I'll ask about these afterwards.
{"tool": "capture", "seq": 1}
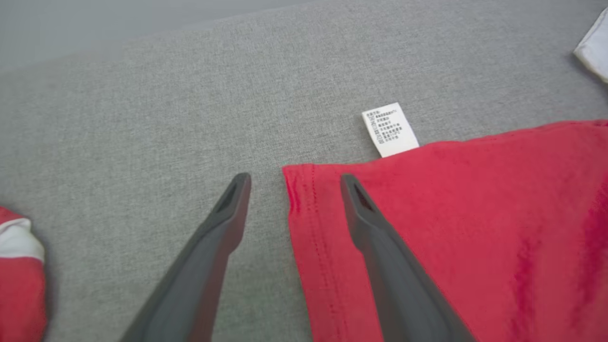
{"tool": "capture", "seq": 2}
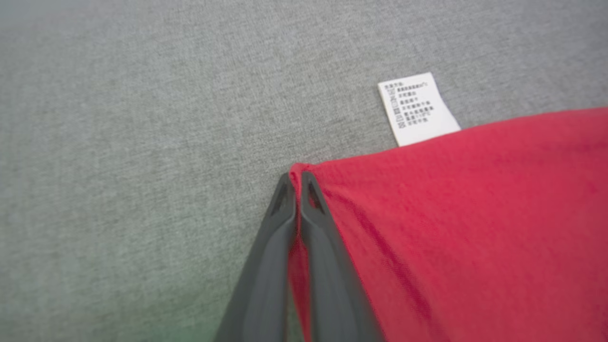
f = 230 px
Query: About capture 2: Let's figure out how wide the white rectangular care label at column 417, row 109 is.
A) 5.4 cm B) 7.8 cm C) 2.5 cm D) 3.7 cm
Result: C)
